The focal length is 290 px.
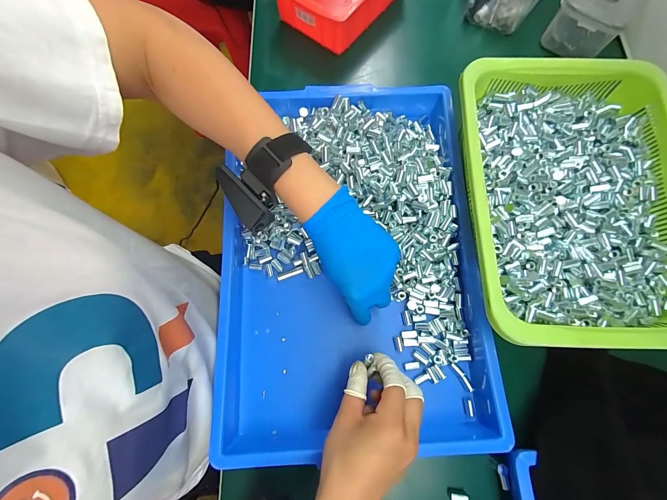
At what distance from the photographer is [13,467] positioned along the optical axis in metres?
0.15

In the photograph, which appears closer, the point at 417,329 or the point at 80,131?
the point at 80,131

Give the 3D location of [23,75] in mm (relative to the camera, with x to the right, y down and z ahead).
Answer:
(-188, -106, 178)

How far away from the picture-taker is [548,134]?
0.35 m

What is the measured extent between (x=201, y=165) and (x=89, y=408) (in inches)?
51.94

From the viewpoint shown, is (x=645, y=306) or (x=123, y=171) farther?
(x=123, y=171)

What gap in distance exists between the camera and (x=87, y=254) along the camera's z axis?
18.9cm

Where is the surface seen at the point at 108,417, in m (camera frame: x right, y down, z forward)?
(-0.140, 0.104, 0.183)

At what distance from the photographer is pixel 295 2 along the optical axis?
0.42m

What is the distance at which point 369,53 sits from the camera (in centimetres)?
48.1

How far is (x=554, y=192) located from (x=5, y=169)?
0.47 m

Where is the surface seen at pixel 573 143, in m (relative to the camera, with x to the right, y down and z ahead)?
(0.283, -0.126, 0.347)

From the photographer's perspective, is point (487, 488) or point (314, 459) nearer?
point (314, 459)

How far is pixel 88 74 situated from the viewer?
20.3 centimetres

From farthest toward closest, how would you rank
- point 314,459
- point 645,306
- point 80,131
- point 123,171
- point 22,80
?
1. point 123,171
2. point 645,306
3. point 314,459
4. point 80,131
5. point 22,80

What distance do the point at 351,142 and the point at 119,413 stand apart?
1.069ft

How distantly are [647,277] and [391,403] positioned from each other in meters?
0.31

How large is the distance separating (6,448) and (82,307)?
72mm

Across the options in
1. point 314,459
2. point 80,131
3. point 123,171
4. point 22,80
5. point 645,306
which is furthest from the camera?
point 123,171

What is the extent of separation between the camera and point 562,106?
355 millimetres

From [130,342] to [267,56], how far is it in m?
0.45

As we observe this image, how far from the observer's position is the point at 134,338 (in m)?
0.20

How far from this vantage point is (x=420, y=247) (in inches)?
13.58
